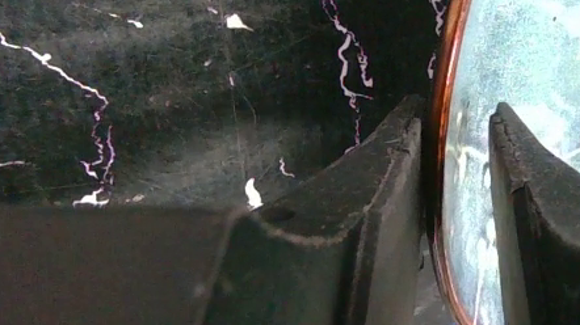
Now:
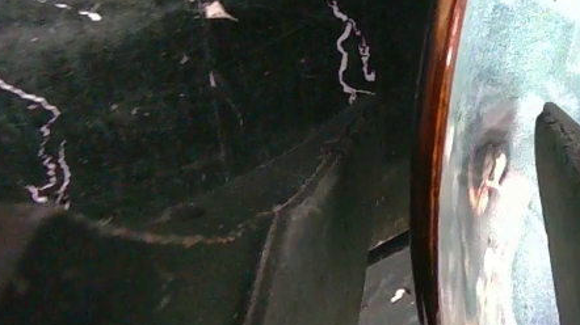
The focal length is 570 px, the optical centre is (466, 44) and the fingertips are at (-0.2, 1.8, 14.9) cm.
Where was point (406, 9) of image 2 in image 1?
[399, 24]
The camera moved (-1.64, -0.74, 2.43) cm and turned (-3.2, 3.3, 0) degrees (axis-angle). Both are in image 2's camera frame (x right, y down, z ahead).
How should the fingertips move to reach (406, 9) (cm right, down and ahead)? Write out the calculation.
In image 1: (399, 24)
Lens distortion: small
Corrected for the turn = (399, 24) rotated by (3.2, -3.3, 0) degrees = (365, -8)
Disparity in x = 365 − 406 = -41 px
Pixels from centre = 365 − 466 = -101 px
Depth = (focal length × move right − pixels from centre × move ahead) / disparity = (570 × (-1.64) − (-101) × 2.43) / (-41) = (-934.8 − (-245.43)) / (-41) = -689.37 / (-41) = 16.8 cm
Right of the camera = (x − centre x) × depth / focal length = (406 − 466) × 16.8 / 570 = -1.8 cm
Down from the camera = (y − centre y) × depth / focal length = (9 − 44) × 16.8 / 570 = -1.0 cm
From the fingertips = (right, down, depth) − fingertips = (-1.8, -1.0, 16.8) − (-0.2, 1.8, 14.9) = (-1.6, -2.8, 1.9) cm
Would the fingertips close on that exact spot? no
